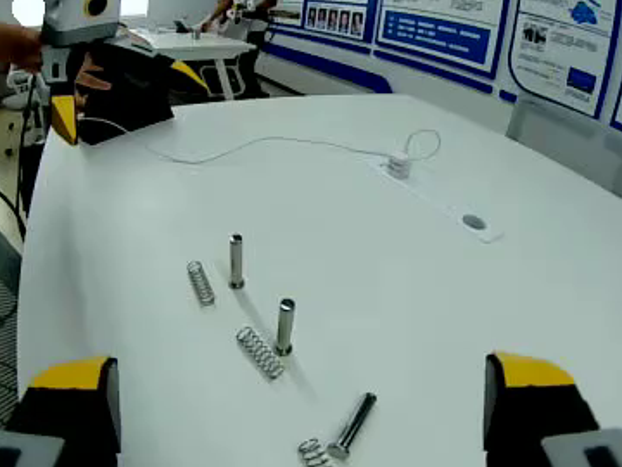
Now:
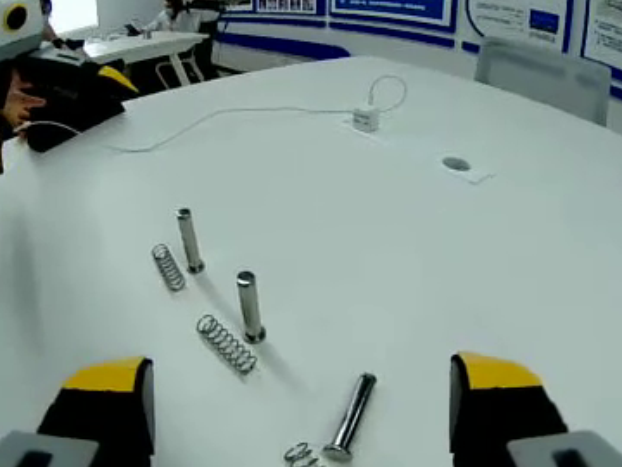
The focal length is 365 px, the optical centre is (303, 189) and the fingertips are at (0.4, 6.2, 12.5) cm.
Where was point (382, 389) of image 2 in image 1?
[378, 407]
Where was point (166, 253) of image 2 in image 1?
[200, 269]
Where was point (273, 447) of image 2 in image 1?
[289, 440]
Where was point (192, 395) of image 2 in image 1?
[222, 392]
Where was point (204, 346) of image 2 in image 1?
[241, 352]
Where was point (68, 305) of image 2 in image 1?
[114, 302]
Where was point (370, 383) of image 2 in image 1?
[371, 400]
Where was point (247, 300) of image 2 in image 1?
[284, 321]
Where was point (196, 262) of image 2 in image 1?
[237, 279]
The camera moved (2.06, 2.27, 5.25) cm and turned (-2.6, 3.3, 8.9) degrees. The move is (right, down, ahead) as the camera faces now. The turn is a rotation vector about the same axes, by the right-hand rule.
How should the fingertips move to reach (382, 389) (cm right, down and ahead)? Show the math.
Match in image 1: (378, 407)
Lens distortion: too large to triangulate
Estimated depth ≈ 20.0 cm
Right of the camera ≈ 4.9 cm
Down from the camera ≈ 12.5 cm
Offset = (right, down, depth) - fingertips = (4.9, 12.5, 20.0) - (0.4, 6.2, 12.5) = (4.5, 6.3, 7.5) cm
Would the fingertips close on that exact spot? no
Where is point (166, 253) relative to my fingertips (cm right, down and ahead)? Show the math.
Match in image 1: (200, 269)
Lens distortion: too large to triangulate
Estimated depth ≈ 30.7 cm
Right of the camera ≈ -12.3 cm
Down from the camera ≈ 5.7 cm
Offset = (right, down, depth) - fingertips = (-12.3, 5.7, 30.7) - (0.4, 6.2, 12.5) = (-12.7, -0.5, 18.2) cm
Would the fingertips close on that exact spot? no
